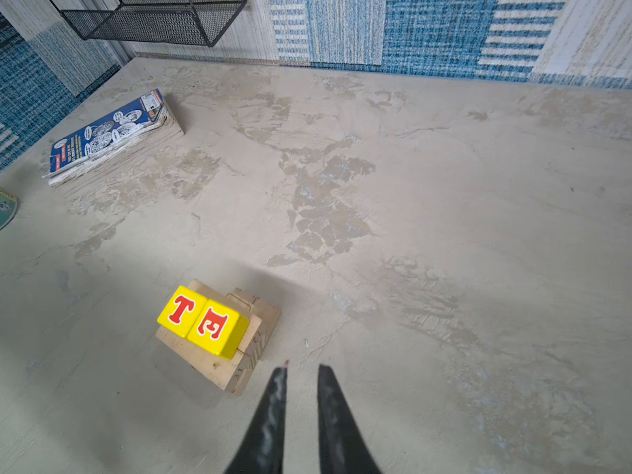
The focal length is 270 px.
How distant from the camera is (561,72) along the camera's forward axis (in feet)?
1.24

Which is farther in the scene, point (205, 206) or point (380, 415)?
point (205, 206)

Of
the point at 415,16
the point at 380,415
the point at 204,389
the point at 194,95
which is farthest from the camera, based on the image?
the point at 194,95

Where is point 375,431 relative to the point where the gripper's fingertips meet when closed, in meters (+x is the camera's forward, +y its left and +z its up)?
(0.111, -0.050, -0.088)

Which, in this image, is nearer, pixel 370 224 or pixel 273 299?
pixel 273 299

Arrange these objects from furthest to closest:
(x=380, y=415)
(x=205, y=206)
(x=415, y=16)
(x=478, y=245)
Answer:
(x=415, y=16) > (x=205, y=206) > (x=478, y=245) > (x=380, y=415)

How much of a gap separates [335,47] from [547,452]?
530 millimetres

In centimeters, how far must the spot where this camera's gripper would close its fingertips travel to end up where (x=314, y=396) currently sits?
14.6

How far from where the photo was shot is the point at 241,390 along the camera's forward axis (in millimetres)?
226

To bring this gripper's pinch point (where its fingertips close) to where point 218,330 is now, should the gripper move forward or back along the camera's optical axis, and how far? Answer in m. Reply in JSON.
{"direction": "forward", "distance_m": 0.084}

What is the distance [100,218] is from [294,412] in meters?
0.35

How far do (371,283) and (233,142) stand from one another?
0.929 ft

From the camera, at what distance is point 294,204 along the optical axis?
32.1 centimetres

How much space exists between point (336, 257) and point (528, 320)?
0.17m

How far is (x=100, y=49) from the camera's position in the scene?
607mm

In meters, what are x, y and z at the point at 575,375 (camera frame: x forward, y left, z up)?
(0.208, -0.190, -0.095)

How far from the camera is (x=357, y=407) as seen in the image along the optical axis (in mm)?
214

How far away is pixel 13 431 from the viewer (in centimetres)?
23.7

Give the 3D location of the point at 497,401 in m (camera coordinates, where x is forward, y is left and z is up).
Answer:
(0.206, -0.133, -0.114)

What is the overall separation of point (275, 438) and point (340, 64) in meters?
0.53

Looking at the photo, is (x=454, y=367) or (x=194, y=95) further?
(x=194, y=95)

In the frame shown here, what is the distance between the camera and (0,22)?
45.7 cm

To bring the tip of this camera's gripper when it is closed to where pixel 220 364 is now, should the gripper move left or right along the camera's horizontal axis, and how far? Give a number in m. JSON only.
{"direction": "left", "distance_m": 0.062}

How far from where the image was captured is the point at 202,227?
0.32m

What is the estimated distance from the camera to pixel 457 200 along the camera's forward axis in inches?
11.54

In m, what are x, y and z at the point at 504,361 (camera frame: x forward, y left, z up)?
(0.218, -0.146, -0.091)

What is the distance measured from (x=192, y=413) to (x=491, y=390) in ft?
0.79
